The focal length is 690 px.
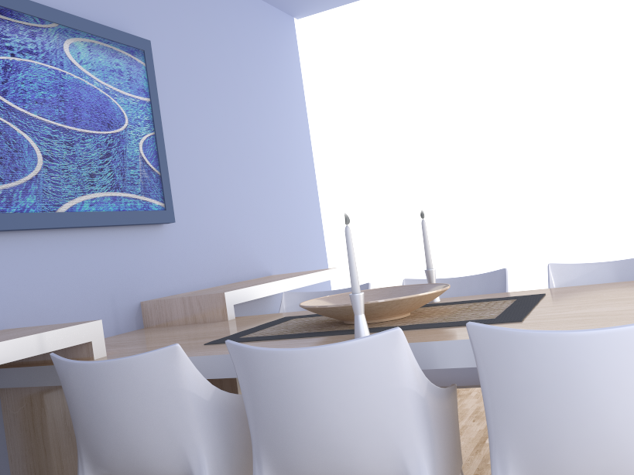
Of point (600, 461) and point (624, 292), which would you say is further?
point (624, 292)

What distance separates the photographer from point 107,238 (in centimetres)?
298

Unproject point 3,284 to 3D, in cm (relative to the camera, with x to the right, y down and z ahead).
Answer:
(-114, 17, 245)

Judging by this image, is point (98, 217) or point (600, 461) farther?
point (98, 217)

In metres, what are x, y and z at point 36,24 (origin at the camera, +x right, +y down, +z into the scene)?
(-1.11, -0.84, 2.68)

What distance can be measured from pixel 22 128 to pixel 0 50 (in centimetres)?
29

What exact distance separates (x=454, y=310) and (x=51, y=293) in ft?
5.08

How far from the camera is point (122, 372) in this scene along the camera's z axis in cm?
170

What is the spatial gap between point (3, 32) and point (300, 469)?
197 cm

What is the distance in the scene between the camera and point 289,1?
4797 mm

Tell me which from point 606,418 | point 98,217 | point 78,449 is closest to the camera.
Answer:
point 606,418

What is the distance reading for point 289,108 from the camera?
486 cm

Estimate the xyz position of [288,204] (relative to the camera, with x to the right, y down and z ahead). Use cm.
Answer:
(-20, -22, 465)

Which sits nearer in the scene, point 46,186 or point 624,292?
point 624,292

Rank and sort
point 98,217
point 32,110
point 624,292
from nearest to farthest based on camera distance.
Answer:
point 624,292 → point 32,110 → point 98,217

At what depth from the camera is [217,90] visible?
4.00 meters

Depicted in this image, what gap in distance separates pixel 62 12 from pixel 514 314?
2161 millimetres

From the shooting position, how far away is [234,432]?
1842 millimetres

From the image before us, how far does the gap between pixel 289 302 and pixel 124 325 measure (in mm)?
757

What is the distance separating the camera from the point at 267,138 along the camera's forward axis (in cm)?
450

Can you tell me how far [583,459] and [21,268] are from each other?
2050 millimetres

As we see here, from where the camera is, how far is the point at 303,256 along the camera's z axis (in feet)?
15.6

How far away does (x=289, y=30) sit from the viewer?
504 cm
